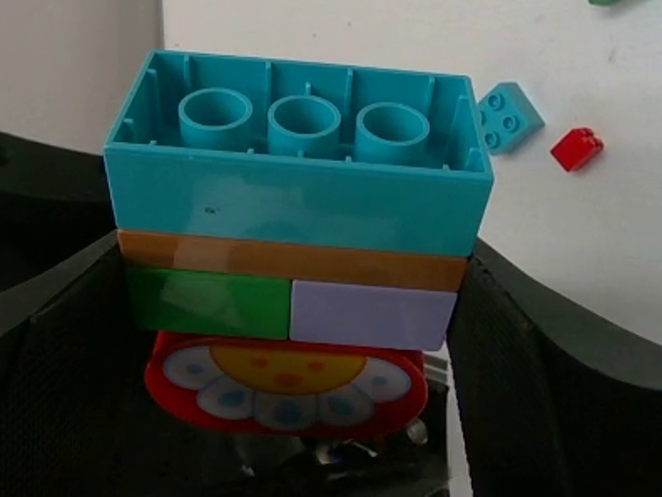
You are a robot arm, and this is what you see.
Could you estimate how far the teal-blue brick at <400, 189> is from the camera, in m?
0.109 m.
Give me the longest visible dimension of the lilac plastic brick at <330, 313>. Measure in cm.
3.1 cm.
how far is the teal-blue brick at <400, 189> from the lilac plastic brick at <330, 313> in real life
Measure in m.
0.032 m.
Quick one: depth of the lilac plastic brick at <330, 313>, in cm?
12.7 cm.
